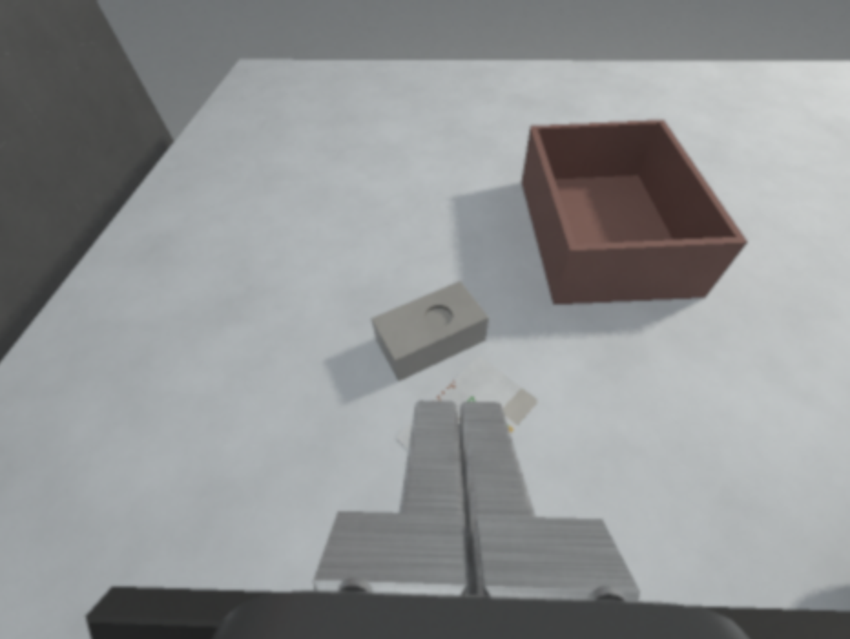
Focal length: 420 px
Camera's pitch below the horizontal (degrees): 53 deg
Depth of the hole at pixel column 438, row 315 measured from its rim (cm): 0.4 centimetres
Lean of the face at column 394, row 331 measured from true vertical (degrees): 90 deg
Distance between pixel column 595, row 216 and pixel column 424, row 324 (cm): 21.1 centimetres
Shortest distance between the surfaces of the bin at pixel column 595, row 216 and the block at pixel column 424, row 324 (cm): 6.5 centimetres
